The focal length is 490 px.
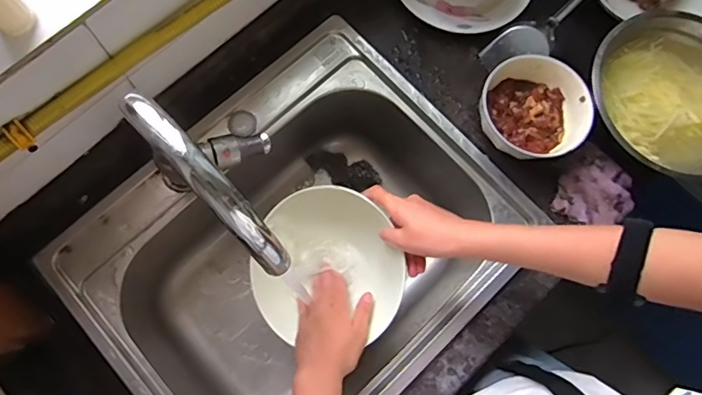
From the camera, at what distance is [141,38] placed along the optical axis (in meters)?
0.488

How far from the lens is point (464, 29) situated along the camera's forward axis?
712mm

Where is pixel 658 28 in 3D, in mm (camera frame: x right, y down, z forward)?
(426, -237, 704)

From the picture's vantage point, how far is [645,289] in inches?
16.90

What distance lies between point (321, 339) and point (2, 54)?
417mm

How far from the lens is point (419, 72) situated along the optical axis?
71.1cm

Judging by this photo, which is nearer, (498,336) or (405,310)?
(498,336)

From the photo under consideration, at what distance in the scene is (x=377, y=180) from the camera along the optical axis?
83.3 centimetres

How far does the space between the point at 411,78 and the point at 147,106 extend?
1.492ft

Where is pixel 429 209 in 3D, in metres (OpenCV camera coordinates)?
(0.084, 0.012, 0.533)

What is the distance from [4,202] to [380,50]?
1.752 ft

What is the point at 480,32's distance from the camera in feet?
2.338

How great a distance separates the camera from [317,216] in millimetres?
667

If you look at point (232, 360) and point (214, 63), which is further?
point (232, 360)

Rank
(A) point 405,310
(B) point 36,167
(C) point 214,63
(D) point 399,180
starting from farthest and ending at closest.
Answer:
1. (D) point 399,180
2. (A) point 405,310
3. (C) point 214,63
4. (B) point 36,167

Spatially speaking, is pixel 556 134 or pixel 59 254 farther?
pixel 556 134

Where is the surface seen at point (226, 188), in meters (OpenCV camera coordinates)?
(-0.083, -0.006, 0.317)

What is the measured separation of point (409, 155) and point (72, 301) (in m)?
0.543

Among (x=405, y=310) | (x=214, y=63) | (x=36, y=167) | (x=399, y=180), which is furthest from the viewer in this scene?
(x=399, y=180)

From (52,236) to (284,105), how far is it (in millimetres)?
358

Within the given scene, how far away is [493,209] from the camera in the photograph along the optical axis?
0.682 m

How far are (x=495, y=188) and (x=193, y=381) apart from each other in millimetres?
500

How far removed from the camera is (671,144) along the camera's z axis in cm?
67.2
